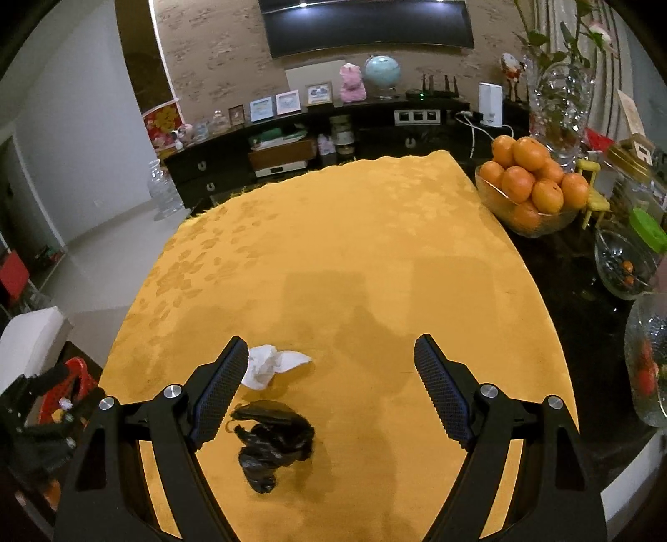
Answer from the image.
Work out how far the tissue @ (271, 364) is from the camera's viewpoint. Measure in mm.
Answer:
218 mm
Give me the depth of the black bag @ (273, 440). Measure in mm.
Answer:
149 mm
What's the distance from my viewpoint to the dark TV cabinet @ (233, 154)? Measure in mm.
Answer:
1194 mm
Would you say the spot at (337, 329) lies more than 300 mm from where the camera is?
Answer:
no
